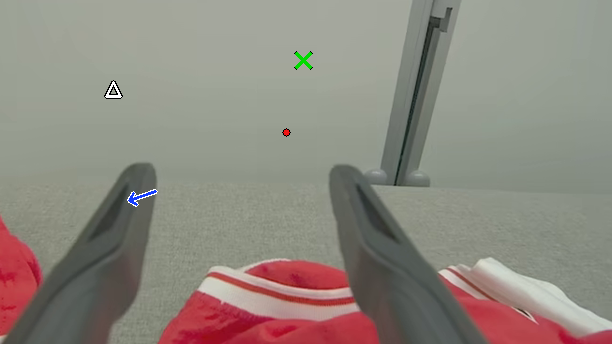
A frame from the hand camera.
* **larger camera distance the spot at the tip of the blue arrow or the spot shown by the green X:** The spot shown by the green X.
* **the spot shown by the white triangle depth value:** 65.6 centimeters.
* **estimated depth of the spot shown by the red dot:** 72.0 centimeters.
